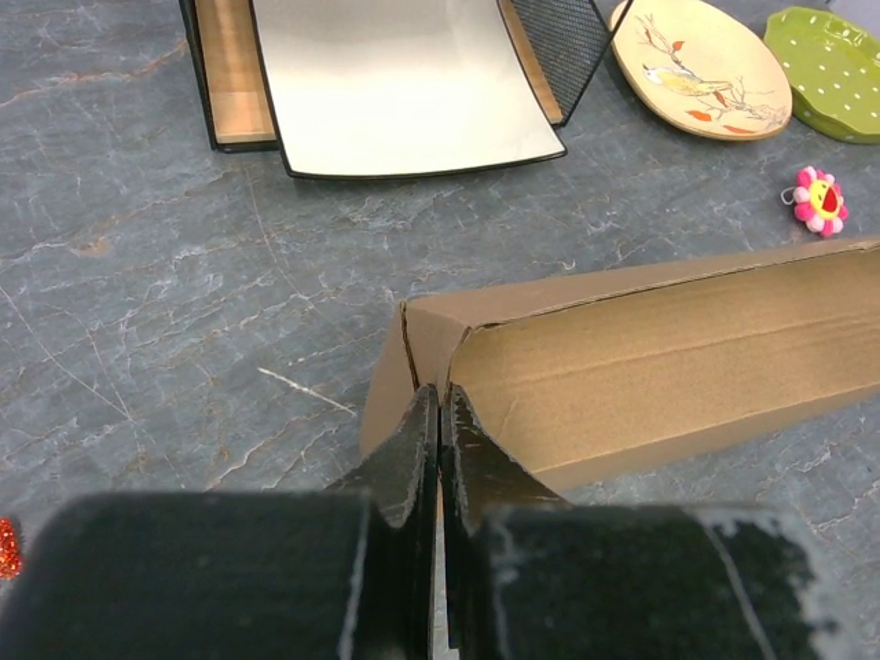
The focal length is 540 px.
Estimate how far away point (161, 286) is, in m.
0.345
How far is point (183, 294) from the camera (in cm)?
34.6
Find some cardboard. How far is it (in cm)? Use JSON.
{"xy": [602, 374], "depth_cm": 18.0}
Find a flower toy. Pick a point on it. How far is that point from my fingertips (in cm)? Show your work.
Where the fingertips would meet: at (441, 399), depth ≈ 14.9 cm
Flower toy: at (817, 198), depth ≈ 49.1 cm
Forward = object depth − fingertip depth = 49.1 − 14.9 = 34.2 cm
Right of the fingertips ≈ 34.2 cm
Down from the fingertips ≈ -14.1 cm
Distance = √(forward² + right² + down²) = √(34.2² + 34.2² + (-14.1)²) = 50.4 cm
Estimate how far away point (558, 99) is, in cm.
47.4
